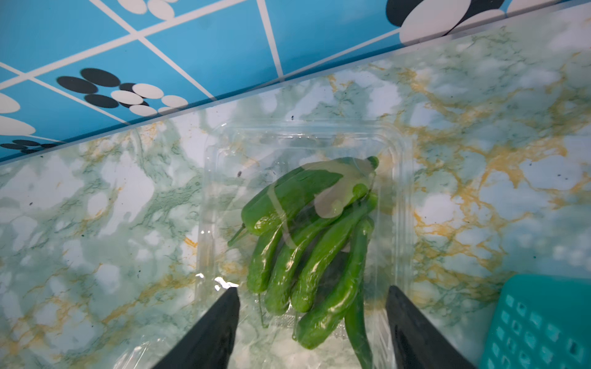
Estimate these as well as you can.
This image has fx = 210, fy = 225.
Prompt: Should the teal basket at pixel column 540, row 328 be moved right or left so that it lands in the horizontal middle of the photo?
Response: left

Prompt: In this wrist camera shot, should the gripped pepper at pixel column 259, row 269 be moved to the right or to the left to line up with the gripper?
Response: right

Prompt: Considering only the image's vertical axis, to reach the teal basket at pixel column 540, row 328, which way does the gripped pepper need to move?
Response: down

